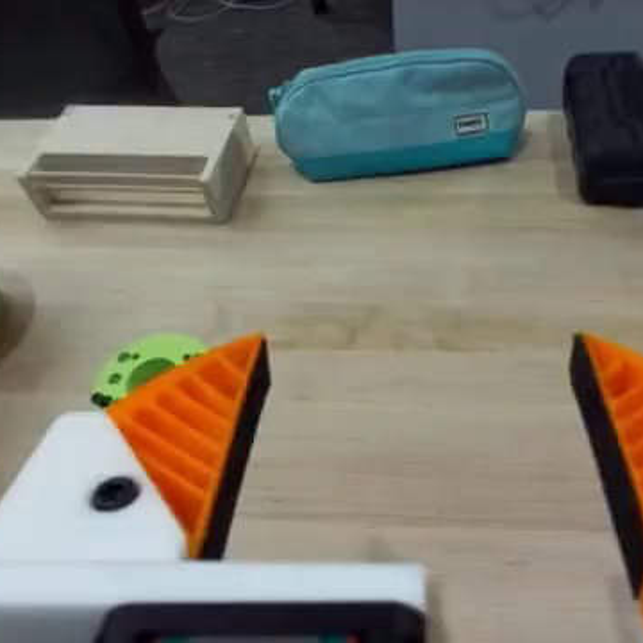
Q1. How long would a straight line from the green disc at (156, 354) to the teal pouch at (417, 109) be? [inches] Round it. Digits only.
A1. 12

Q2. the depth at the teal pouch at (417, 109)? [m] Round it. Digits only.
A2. 0.60

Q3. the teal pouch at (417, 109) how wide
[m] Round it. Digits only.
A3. 0.11

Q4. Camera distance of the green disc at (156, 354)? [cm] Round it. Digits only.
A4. 49

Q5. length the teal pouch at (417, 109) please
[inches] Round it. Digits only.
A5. 9

